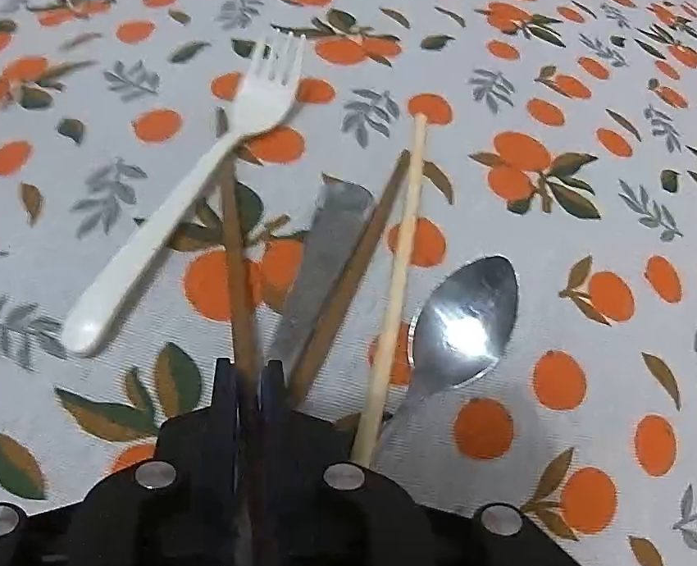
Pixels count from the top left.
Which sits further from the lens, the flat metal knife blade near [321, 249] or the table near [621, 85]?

The table.

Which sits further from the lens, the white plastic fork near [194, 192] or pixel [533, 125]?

Pixel [533, 125].

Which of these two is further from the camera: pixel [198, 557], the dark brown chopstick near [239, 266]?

The dark brown chopstick near [239, 266].

